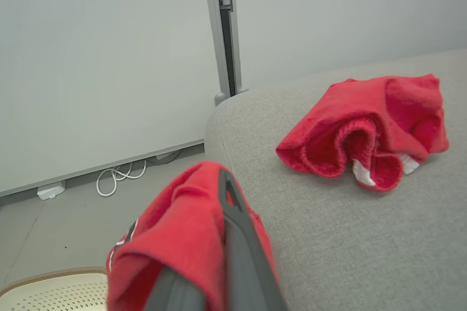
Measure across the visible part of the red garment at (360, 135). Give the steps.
Physical size ≈ 16.3 cm
Edges: (281, 141), (444, 129)
Size in the image = √((444 − 281)² + (141 − 129)²) = 163 px
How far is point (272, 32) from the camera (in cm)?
67.8
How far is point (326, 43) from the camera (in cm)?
73.3
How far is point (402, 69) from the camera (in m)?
0.433
